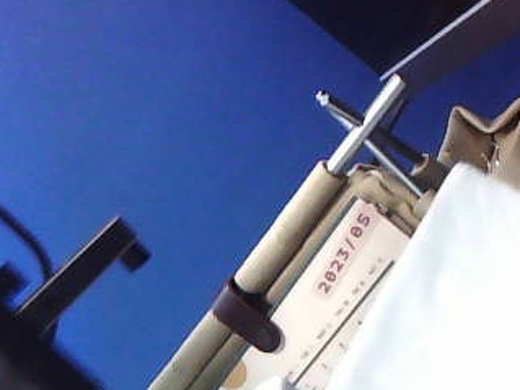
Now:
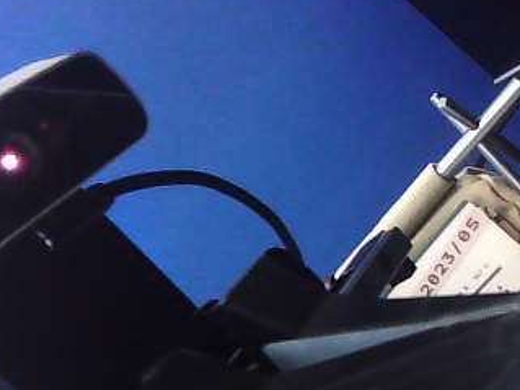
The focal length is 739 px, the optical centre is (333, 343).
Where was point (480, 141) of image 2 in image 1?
[366, 137]
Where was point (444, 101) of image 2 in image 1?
[327, 99]
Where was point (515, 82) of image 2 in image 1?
[396, 78]
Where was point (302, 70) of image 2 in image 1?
[204, 76]
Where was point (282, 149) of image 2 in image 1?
[189, 155]
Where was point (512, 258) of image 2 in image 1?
[405, 252]
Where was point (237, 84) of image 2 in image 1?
[137, 91]
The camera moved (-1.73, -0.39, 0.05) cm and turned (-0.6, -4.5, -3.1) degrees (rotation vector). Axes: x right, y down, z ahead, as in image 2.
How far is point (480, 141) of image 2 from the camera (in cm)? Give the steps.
Match in image 1: (366, 137)
Lens distortion: small
Without the rotation = (366, 137) rotated by (0.6, 4.5, 3.1) degrees = (436, 131)
Shift in x = 436 - 480 = -44 px
Pixels from centre = 436 - 333 = 103 px
Depth = (focal length * move right - pixels from centre * move ahead) / shift = (739 * (-1.73) - 103 * 0.05) / (-44) = (-1278.47 - 5.15) / (-44) = -1283.62 / (-44) = 29.2 cm
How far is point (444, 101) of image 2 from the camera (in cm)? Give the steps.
Match in image 1: (327, 99)
Lens distortion: small
Without the rotation = (327, 99) rotated by (0.6, 4.5, 3.1) degrees = (399, 91)
Shift in x = 399 - 444 = -45 px
Pixels from centre = 399 - 333 = 66 px
Depth = (focal length * move right - pixels from centre * move ahead) / shift = (739 * (-1.73) - 66 * 0.05) / (-45) = (-1278.47 - 3.3) / (-45) = -1281.77 / (-45) = 28.5 cm
